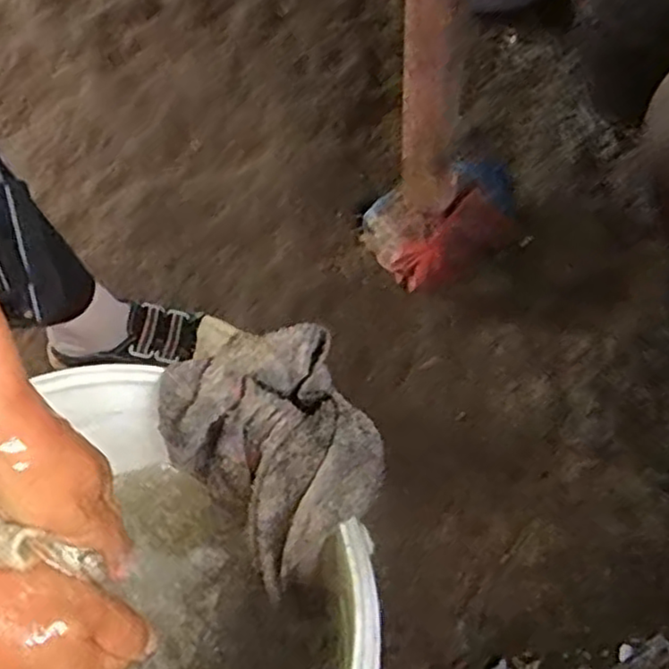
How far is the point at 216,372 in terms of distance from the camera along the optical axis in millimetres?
396

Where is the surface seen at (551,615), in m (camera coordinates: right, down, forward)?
(0.201, 0.261, 0.649)

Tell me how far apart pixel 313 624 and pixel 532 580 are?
30.1 cm

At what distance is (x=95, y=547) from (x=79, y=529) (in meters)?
0.016

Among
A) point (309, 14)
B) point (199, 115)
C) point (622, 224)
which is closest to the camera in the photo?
point (622, 224)

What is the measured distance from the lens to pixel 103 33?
106.9 cm

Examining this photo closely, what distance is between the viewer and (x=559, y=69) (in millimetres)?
982

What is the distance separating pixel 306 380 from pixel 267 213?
0.525 m

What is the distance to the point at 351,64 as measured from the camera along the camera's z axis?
105.0 cm

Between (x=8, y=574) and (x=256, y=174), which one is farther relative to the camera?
(x=256, y=174)

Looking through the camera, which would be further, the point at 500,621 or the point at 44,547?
the point at 500,621

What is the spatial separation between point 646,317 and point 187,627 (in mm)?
612

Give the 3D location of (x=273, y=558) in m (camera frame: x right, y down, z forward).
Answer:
(-0.036, 0.132, 0.411)

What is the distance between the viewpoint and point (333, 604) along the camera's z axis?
44.9 cm

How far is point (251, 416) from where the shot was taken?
1.288 ft

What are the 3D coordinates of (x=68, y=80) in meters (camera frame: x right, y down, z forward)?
(-0.415, -0.396, 1.090)

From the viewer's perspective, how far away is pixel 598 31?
88.4 cm

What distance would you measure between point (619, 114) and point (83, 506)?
0.851 meters

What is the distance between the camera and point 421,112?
2.330 ft

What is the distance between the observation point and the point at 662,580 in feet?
2.156

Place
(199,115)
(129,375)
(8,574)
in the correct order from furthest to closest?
(199,115), (129,375), (8,574)

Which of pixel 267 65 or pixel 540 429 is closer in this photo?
pixel 540 429

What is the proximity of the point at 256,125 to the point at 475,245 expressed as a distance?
0.355 m
